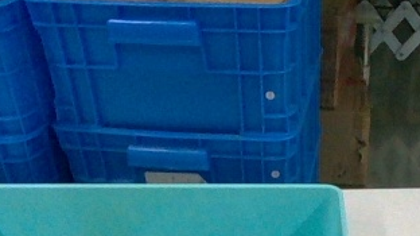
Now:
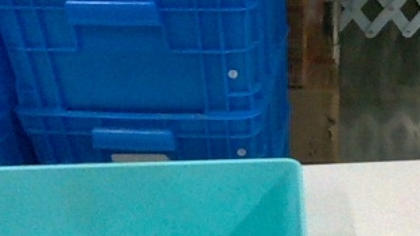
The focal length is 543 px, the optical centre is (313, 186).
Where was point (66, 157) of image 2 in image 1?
[100, 173]
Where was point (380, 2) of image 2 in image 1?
[411, 24]
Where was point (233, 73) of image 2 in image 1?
[270, 94]
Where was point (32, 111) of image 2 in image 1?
[70, 127]
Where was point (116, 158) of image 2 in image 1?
[150, 176]
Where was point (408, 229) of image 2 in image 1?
out of view
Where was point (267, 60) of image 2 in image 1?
[303, 82]
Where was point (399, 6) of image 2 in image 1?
out of view
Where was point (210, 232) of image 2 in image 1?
out of view
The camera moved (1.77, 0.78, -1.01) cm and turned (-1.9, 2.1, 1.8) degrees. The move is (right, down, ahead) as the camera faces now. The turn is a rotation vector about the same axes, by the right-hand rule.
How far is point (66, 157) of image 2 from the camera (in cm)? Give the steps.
Same point in image 1: (100, 173)
Lens distortion: small
Without the rotation = (100, 173) rotated by (1.9, -2.1, -1.8) degrees = (76, 162)
Shift in x = 76 - 66 = 10 px
Pixels from centre = 76 - 313 = -237 px
Depth = (focal length × move right - pixels from centre × move ahead) / shift = (543 × 1.77 - (-237) × (-1.01)) / 10 = (961.11 - 239.37) / 10 = 721.74 / 10 = 72.2 cm
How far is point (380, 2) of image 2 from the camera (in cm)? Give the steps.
Same point in image 1: (411, 24)
Lens distortion: small
Without the rotation = (411, 24) rotated by (1.9, -2.1, -1.8) degrees = (386, 2)
Shift in x = 386 - 380 = 6 px, too small to triangulate
Depth ≈ 151.9 cm
